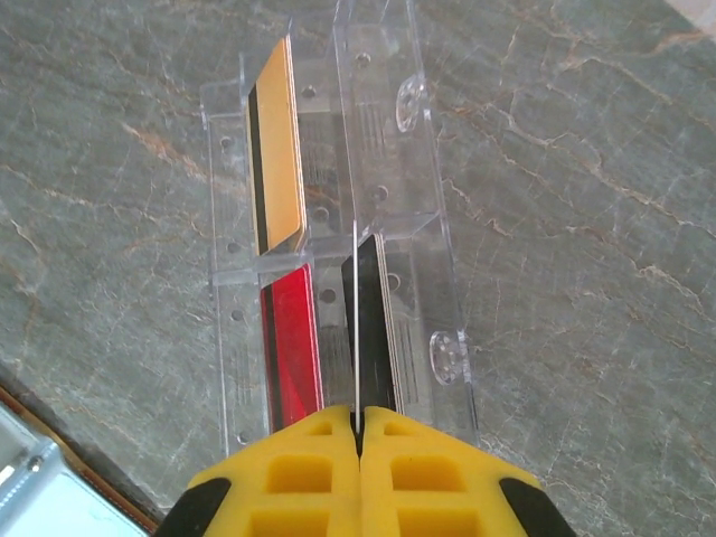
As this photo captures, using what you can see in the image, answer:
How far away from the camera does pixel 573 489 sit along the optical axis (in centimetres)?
22.7

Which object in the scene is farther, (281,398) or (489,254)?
(489,254)

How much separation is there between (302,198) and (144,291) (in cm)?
11.9

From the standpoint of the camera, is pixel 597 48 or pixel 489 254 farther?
pixel 597 48

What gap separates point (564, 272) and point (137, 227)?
9.46 inches

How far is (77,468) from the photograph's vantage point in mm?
207

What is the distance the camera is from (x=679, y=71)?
0.28 metres

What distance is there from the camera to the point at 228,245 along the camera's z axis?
0.24 metres

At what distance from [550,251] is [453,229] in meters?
0.06

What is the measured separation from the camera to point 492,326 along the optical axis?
24.1cm

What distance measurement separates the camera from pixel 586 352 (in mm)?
241

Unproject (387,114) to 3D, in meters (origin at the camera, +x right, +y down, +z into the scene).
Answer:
(0.015, -0.088, 0.256)

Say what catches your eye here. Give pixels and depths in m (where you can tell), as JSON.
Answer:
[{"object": "tan card", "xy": [278, 145], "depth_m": 0.192}, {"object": "clear acrylic tray", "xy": [406, 106]}, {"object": "black card", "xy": [376, 336]}, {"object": "red card", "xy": [293, 336], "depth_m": 0.175}]

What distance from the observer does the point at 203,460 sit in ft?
0.72

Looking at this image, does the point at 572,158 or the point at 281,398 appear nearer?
the point at 281,398

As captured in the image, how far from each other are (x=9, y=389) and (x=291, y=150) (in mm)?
189

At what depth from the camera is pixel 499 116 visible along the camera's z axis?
0.870 ft

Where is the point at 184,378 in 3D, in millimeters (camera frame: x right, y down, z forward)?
(-92, 59, 225)
